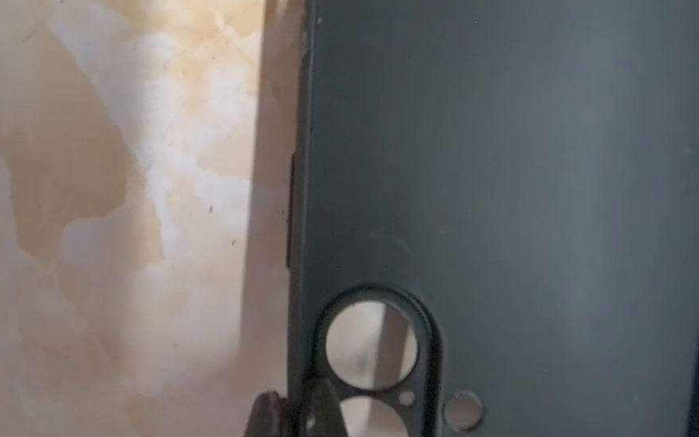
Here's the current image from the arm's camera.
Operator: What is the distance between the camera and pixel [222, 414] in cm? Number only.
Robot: 11.9
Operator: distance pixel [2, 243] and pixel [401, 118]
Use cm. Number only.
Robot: 8.3
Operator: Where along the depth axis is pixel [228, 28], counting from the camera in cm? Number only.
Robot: 8.9
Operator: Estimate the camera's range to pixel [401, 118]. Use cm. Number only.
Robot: 9.4
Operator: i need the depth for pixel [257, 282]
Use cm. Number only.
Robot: 10.8
